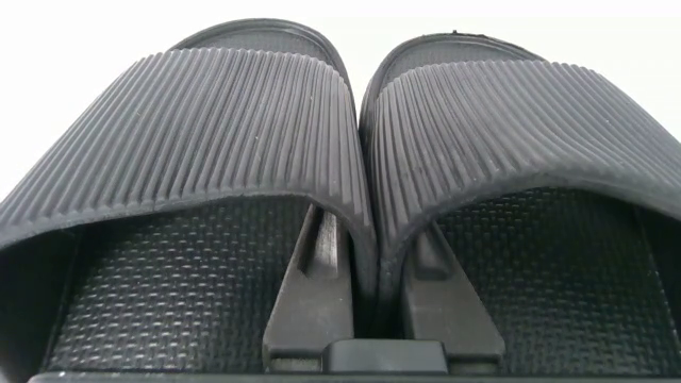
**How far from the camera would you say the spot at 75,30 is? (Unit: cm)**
22.5 cm.

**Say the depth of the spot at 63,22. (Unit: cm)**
22.2 cm.

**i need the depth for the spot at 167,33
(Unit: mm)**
230 mm.

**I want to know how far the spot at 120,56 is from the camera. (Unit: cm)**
23.7 cm.

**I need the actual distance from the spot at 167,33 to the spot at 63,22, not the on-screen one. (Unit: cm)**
6.4 cm.

